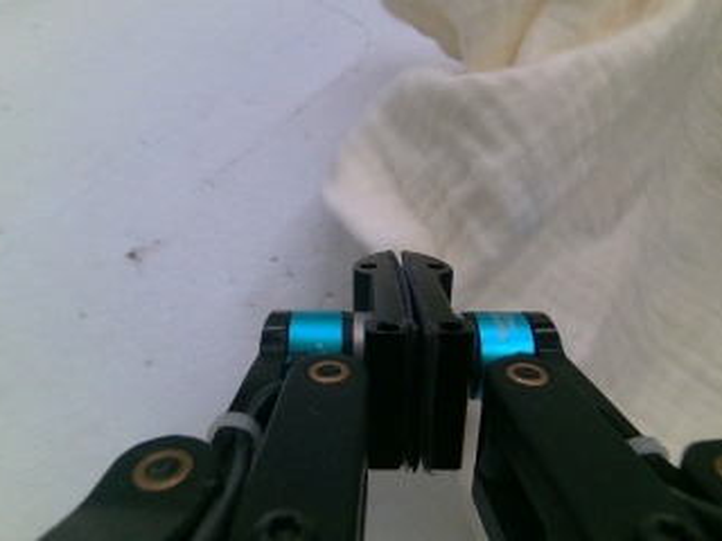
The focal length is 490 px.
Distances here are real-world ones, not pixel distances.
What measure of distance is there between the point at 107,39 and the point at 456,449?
0.267m

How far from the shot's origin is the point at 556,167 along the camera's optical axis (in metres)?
0.152

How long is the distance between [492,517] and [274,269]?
0.122m

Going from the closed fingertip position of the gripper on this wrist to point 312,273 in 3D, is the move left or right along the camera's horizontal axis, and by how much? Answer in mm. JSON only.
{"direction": "left", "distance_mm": 25}

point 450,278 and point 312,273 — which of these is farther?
point 312,273

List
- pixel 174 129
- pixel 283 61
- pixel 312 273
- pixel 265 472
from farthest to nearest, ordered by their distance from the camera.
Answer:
pixel 283 61 → pixel 174 129 → pixel 312 273 → pixel 265 472

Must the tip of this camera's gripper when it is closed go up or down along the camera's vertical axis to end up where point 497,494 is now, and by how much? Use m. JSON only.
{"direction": "down", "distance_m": 0.026}

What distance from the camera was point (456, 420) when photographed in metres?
0.081

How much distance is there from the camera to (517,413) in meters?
0.064

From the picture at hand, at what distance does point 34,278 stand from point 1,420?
51 mm

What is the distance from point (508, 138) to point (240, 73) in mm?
147

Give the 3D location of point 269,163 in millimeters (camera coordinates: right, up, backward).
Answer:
(-38, 45, -205)

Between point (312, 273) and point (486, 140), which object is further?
point (312, 273)

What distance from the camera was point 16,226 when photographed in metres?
0.186

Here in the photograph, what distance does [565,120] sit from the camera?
0.494 feet

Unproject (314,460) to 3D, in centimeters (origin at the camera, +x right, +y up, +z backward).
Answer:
(-0.5, -2.2, -5.5)

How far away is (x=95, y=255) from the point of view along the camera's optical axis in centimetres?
18.0

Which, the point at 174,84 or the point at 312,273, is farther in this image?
the point at 174,84

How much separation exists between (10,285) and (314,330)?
147 mm

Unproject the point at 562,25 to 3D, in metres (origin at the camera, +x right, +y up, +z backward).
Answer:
(0.068, 0.082, -0.165)

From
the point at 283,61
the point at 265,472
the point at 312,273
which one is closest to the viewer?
the point at 265,472

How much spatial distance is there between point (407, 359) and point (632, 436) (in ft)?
0.109

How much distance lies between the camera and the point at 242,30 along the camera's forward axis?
0.253m

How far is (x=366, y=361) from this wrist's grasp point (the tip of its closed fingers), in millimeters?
34

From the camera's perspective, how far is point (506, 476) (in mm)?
71

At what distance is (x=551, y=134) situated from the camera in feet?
0.490

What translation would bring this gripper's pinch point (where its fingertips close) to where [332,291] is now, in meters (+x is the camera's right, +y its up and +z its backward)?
(-0.017, 0.000, -0.060)
